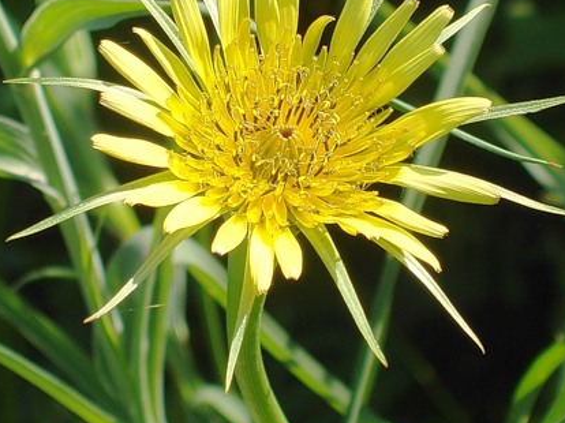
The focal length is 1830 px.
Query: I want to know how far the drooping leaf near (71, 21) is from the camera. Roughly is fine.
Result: 23 centimeters.
